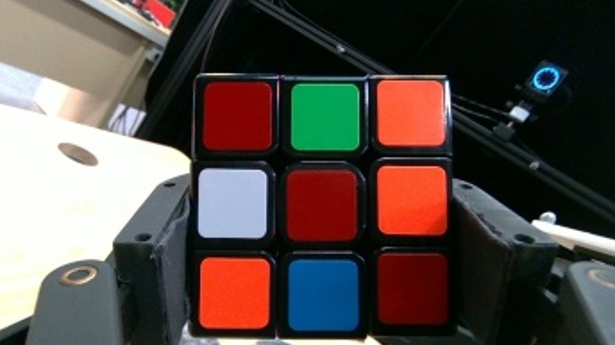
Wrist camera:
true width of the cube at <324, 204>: 6.0 centimetres.
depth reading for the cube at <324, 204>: 9.0 centimetres.
